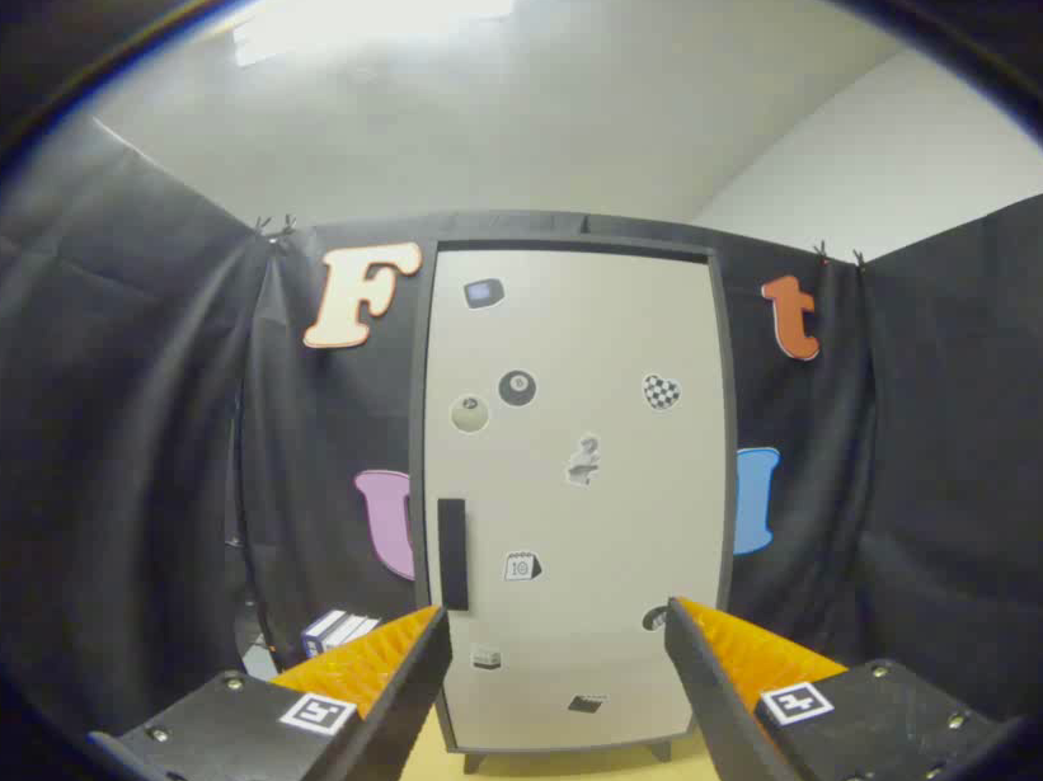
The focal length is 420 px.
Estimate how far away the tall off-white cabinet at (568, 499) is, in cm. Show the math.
Physical size ≈ 35.6 cm
Edge pixels: (424, 499), (728, 499)
Apparent size = 728 - 424 = 304 px
Depth = focal length × physical size / apparent size = 420 × 35.6 / 304 = 49.2 cm
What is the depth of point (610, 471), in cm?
46.2
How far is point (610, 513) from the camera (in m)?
0.46
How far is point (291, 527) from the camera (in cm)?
86.4
